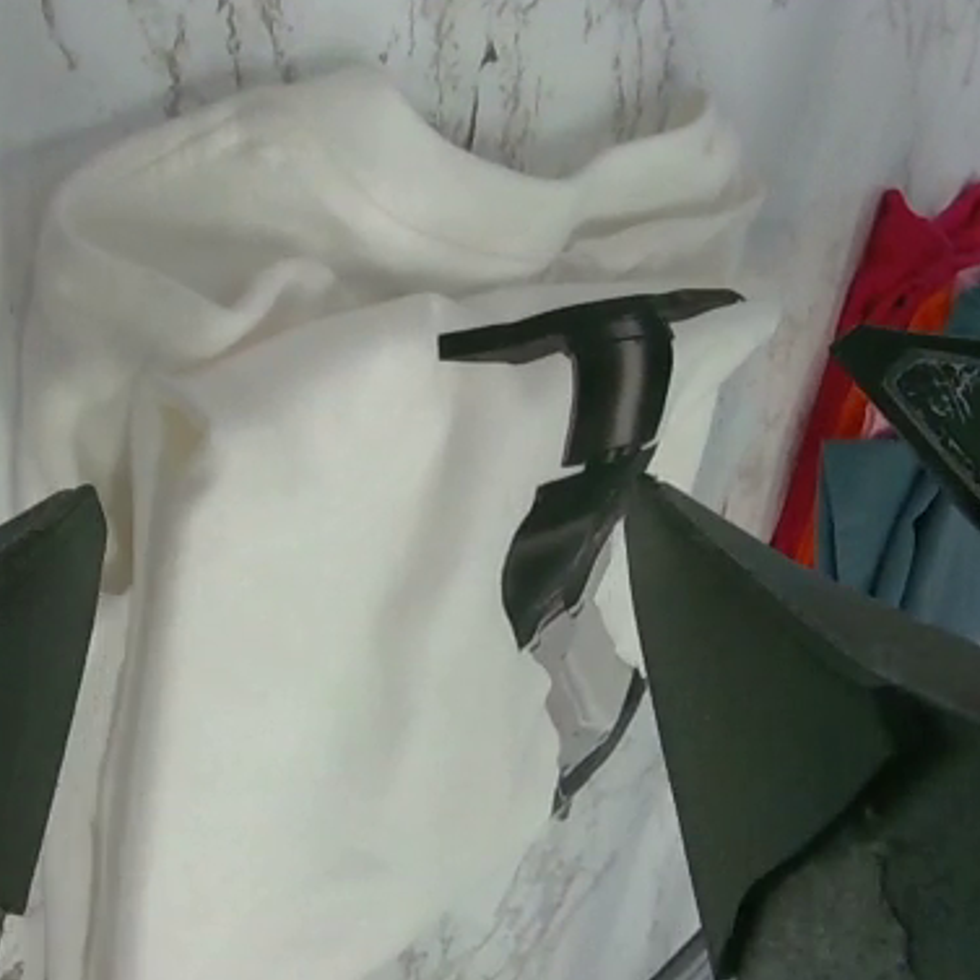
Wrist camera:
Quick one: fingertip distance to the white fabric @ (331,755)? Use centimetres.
11.5
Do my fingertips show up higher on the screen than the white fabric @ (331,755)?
yes
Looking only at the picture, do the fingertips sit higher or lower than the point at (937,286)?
lower
